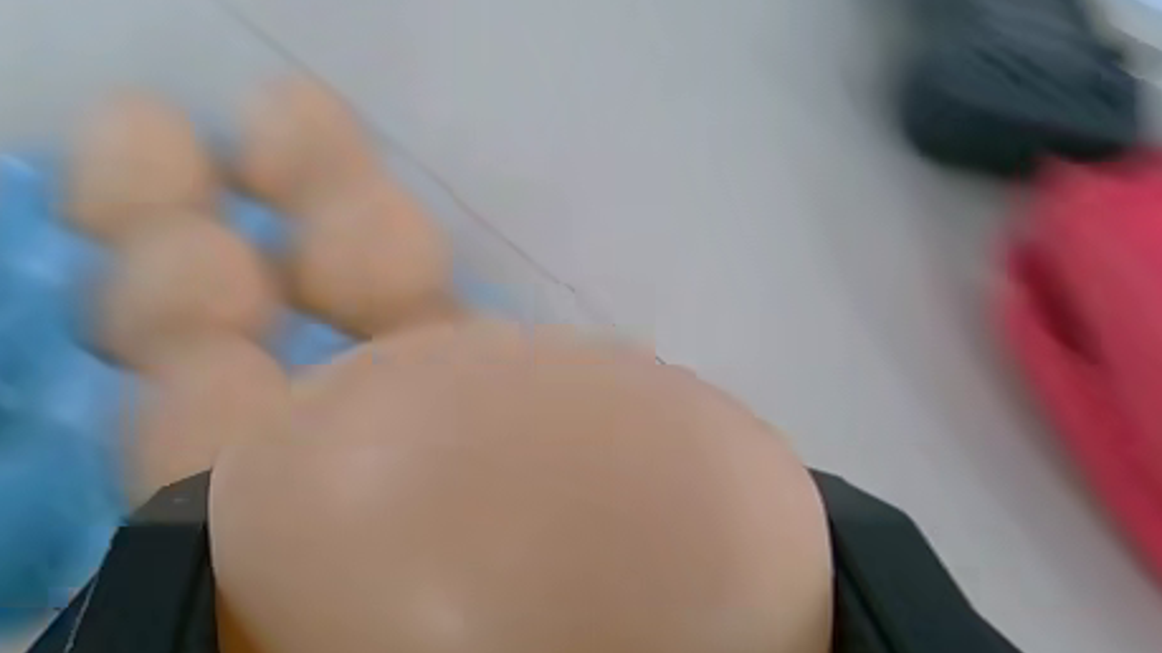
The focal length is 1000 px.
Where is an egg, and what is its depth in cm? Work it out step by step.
Location: (522, 563)
Opposite edges: (218, 587), (831, 587)
Size in the image = 831 − 218 = 613 px
Actual size ≈ 4.5 cm
Depth = focal length × actual size / size in the image = 1000 × 4.5 / 613 = 7.3 cm
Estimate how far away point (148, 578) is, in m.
0.072
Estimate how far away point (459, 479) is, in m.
0.072
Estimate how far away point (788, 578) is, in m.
0.070
